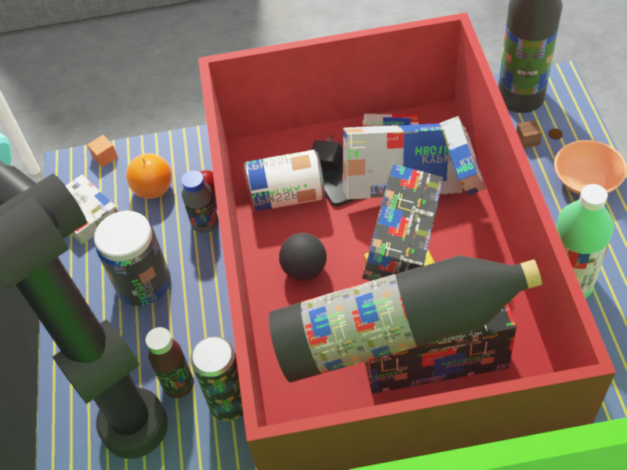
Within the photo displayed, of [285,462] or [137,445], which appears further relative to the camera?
[137,445]

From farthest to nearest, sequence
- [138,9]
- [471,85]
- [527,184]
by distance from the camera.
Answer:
[138,9], [471,85], [527,184]

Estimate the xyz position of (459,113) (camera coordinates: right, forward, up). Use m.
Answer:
(0.233, 1.400, 0.193)

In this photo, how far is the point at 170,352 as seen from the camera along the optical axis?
3.515 feet

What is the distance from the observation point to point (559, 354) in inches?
42.90

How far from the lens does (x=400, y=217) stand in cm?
105.9

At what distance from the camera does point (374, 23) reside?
259.5 cm

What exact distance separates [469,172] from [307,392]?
0.357 m

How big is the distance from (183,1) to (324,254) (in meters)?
1.734

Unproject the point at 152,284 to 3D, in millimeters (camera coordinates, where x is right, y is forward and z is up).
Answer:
(-221, 1203, -68)

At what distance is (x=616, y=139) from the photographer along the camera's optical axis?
7.426 ft

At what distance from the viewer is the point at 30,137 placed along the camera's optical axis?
95.56 inches

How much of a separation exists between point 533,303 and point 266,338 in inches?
14.18

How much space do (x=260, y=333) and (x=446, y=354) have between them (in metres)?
0.262

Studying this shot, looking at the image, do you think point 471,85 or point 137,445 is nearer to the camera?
point 137,445

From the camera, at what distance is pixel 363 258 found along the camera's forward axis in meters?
1.252

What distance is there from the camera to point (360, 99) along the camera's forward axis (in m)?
1.383
